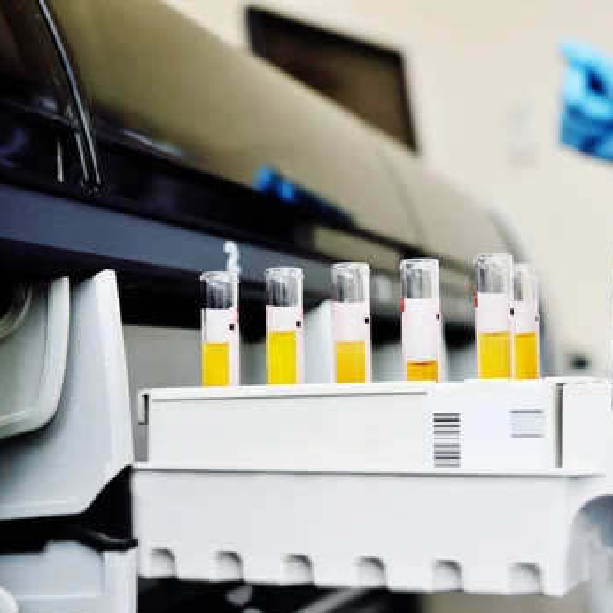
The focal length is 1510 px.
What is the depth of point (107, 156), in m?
0.626
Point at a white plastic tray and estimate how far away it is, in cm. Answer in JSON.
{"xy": [399, 481], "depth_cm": 57.0}
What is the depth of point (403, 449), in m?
0.569
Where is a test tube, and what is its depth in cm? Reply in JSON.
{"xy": [493, 316], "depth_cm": 61.4}
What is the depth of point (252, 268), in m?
0.705
